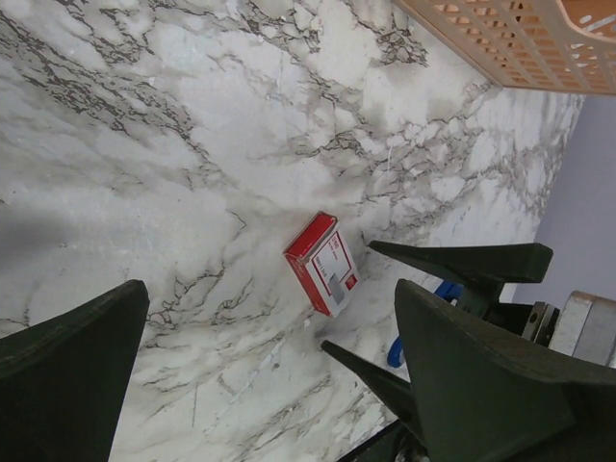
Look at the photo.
Query: Roughly how far is pixel (587, 287) from pixel (188, 61) in the actual scene in cm? A rough figure will do.
Result: Roughly 80 cm.
Query: Which is at less depth: pixel (587, 287) or pixel (302, 426)?
Result: Pretty sure it's pixel (302, 426).
Query: In this picture, how far from the camera is pixel (386, 243) in cm? A rough figure will do.
Result: I'd estimate 31 cm.
Query: Tell me the distance from the viewpoint to pixel (118, 126). In cm, please. A rough figure will do.
Result: Looks like 16 cm.
Query: Estimate the true distance between pixel (118, 126) and pixel (302, 426). In cm, please. A rough figure will do.
Result: Just about 29 cm.
Query: If you measured from the camera, how much farther would pixel (188, 61) be than pixel (70, 114) in cm? A rough figure will do.
Result: Looks like 3 cm.
Query: What's the depth to pixel (94, 337) in cm? A rough figure will do.
Result: Somewhere near 10 cm.
